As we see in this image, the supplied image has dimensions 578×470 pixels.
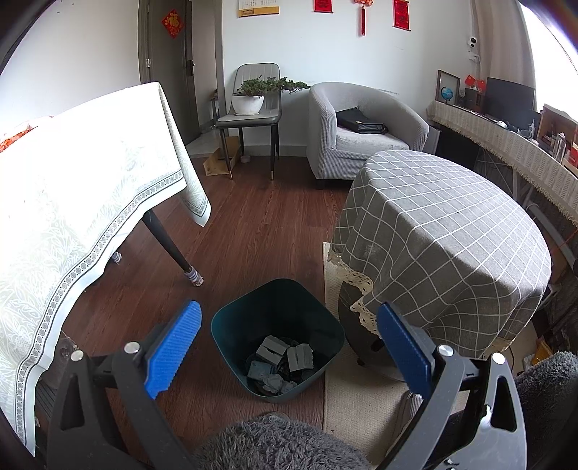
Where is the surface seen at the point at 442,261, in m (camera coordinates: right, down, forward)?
(0.195, 0.028, 0.227)

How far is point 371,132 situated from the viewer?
1220 mm

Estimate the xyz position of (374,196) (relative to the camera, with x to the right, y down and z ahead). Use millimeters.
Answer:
(138, -68, 328)

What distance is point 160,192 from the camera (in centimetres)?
44.9

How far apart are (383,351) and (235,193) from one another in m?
1.182

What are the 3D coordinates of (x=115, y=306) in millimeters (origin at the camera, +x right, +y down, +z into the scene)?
(-735, 284, 707)

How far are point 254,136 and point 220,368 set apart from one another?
5.636 feet

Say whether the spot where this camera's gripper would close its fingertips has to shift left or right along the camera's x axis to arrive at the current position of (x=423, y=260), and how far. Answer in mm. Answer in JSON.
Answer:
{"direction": "right", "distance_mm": 176}

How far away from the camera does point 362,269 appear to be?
14.55 inches

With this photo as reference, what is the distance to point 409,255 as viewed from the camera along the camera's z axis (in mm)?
257

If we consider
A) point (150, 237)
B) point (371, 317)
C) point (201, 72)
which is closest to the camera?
point (371, 317)

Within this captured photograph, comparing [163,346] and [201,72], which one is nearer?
[163,346]

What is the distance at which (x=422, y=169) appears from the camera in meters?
0.418

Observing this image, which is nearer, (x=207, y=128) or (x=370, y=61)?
(x=370, y=61)

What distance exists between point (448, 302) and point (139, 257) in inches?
46.46

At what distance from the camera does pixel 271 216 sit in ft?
3.809

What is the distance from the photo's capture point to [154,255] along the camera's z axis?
94.1 cm

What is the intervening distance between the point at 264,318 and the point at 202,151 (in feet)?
6.538

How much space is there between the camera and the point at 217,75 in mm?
1379

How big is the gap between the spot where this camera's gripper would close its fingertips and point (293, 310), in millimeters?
443

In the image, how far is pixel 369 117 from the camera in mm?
1354

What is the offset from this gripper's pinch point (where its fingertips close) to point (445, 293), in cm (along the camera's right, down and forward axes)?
(20.8, 3.6, 9.9)

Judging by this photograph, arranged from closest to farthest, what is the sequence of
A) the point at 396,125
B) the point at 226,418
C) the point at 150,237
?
the point at 226,418 → the point at 150,237 → the point at 396,125

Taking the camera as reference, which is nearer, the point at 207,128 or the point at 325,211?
the point at 325,211

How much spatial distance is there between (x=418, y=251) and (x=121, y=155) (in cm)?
52.6

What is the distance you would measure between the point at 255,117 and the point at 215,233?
0.787 meters

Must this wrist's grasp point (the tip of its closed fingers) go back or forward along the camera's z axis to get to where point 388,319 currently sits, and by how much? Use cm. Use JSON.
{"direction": "back", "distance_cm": 3.6}
